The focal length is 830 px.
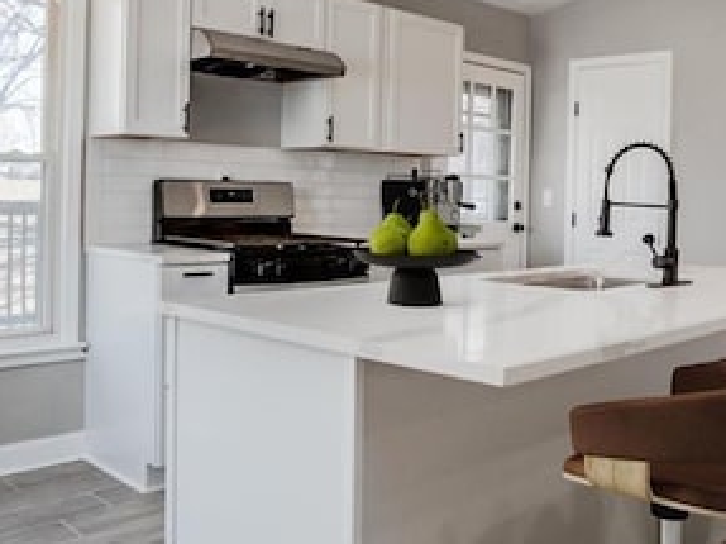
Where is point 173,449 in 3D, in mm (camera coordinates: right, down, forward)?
(-464, 430, 2124)

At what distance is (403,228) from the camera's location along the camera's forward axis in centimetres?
194

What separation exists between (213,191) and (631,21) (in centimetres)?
316

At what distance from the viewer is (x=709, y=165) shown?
5172mm

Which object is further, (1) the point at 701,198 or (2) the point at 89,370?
(1) the point at 701,198

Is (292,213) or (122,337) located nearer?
(122,337)

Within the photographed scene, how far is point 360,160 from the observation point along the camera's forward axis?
4874 millimetres

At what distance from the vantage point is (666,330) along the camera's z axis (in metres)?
1.68

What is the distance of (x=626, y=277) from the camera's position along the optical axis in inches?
111

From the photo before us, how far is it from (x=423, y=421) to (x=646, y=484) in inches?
18.2

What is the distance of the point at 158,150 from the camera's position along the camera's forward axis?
3965 millimetres

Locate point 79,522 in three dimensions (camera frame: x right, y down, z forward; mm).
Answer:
(-1005, 882, 3117)

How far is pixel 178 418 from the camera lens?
2.08 meters

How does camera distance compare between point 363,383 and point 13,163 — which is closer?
point 363,383

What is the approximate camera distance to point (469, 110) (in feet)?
18.5

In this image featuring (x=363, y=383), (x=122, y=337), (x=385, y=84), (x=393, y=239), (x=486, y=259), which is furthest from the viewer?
(x=486, y=259)

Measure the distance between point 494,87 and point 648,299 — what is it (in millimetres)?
3844

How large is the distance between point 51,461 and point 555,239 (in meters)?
3.72

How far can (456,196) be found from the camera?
4.42 m

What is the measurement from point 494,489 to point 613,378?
64 cm

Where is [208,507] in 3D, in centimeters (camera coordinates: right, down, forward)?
(-35, 54, 200)

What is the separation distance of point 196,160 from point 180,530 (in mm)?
2373

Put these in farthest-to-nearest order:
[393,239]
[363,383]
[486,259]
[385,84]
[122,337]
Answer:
1. [486,259]
2. [385,84]
3. [122,337]
4. [393,239]
5. [363,383]
